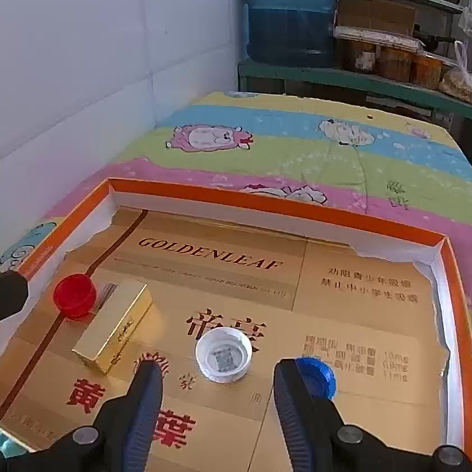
**Could you tell me whether the gold box seen at column 119, row 314 would fit into a gap 4.9 centimetres wide?
(a) Yes
(b) No**
(a) Yes

**Would the white cap seen at column 222, row 349 make it through a 8 centimetres-wide passage?
(a) No
(b) Yes**
(b) Yes

**For this photo, is the white cap seen at column 222, row 349 or the red cap seen at column 76, row 291 closer to the camera?
(a) the red cap
(b) the white cap**
(b) the white cap

**The red cap seen at column 76, row 291 and the white cap seen at column 222, row 349: distance?
(a) 21 centimetres
(b) 11 centimetres
(c) 3 centimetres
(d) 6 centimetres**
(b) 11 centimetres

